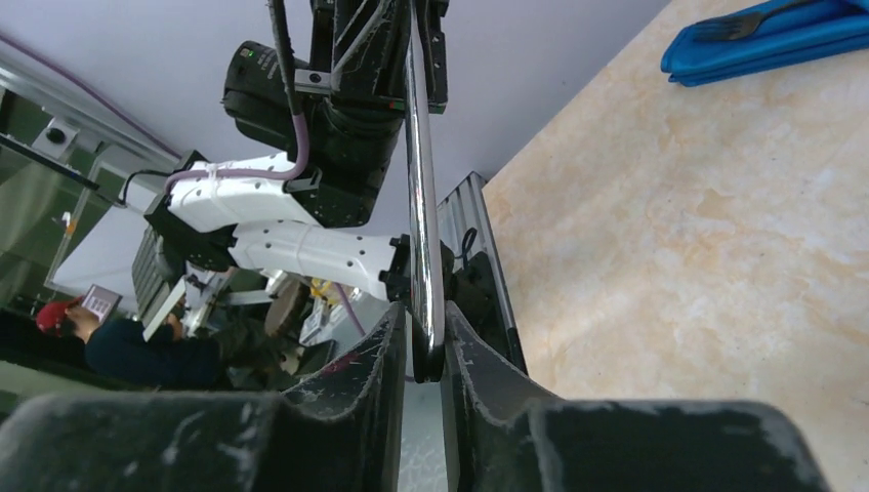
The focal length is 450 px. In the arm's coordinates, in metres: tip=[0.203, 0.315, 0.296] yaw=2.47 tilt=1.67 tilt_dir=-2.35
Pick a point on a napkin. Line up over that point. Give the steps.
Napkin: at (819, 30)
Going straight down, the gripper lands: below the image
Gap right in the image ≈ 0.223 m
Gap up in the image ≈ 0.299 m
Image right, in the arm's axes = (cos(yaw), sin(yaw)) = (cos(2.47), sin(2.47)) = (-0.783, 0.622)
Image up, in the arm's axes = (-sin(yaw), cos(yaw)) = (-0.622, -0.783)
Move = gap right × image right + gap up × image up = 0.223 × (-0.783, 0.622) + 0.299 × (-0.622, -0.783) = (-0.361, -0.095) m
Target = tip + move = (0.203, 0.315) + (-0.361, -0.095) = (-0.158, 0.220) m
Distance to move = √((-0.361)² + (-0.095)²) = 0.373 m
Already lined up (within 0.02 m)? 0.373 ≥ 0.02, so no
